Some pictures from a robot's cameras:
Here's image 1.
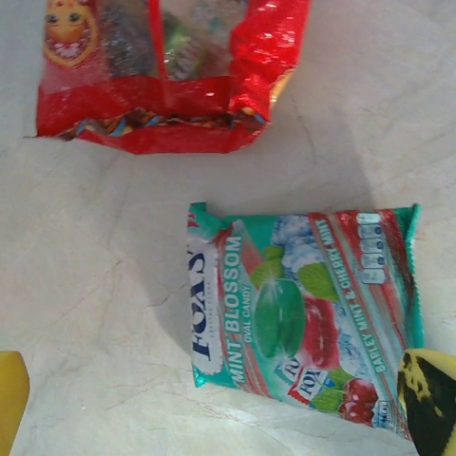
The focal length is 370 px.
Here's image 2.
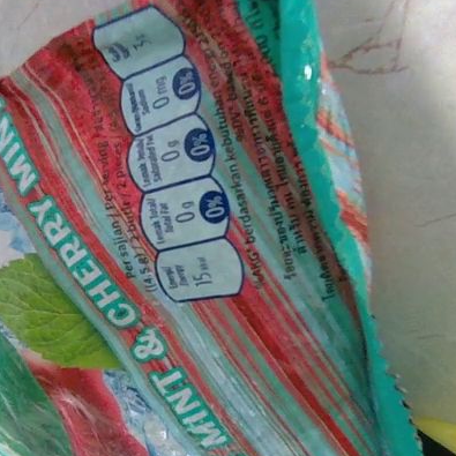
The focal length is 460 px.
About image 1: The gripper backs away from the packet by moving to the left.
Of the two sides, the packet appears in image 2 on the left.
